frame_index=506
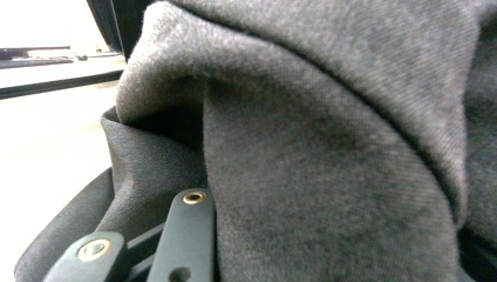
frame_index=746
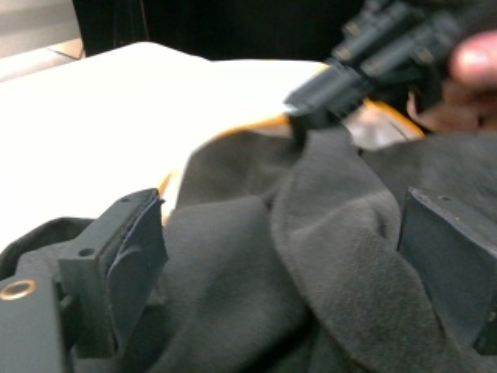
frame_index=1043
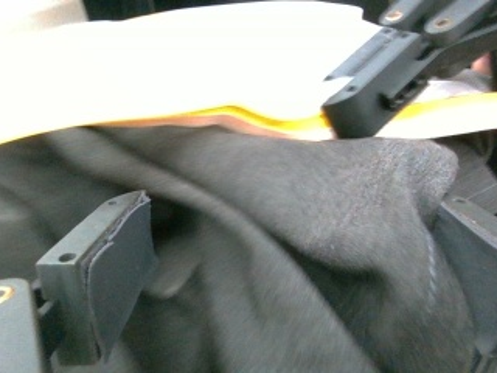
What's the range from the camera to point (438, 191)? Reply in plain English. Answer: The distance from the camera to point (438, 191) comes out to 8.9 cm.
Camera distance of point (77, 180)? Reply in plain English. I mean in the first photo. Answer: The depth at point (77, 180) is 50.6 cm.
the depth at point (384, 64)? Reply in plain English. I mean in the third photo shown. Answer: The depth of point (384, 64) is 11.9 cm.
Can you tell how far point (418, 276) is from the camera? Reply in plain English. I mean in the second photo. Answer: The distance between the lens and point (418, 276) is 8.7 cm.
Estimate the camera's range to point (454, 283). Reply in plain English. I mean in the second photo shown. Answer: From where the picture was taken, point (454, 283) is about 7.6 cm away.
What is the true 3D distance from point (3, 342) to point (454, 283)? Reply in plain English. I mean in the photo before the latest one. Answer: Measured in 3D, the distance from point (3, 342) to point (454, 283) is 8.7 cm.
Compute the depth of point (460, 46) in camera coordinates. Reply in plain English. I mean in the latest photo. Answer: Point (460, 46) has a depth from the camera of 11.8 cm.
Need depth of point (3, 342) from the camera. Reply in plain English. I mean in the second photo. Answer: Looking through the camera, point (3, 342) is about 5.0 cm away.
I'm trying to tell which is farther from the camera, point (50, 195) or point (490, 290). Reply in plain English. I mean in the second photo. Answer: Looking at point (50, 195) and point (490, 290), the one further back is point (50, 195).
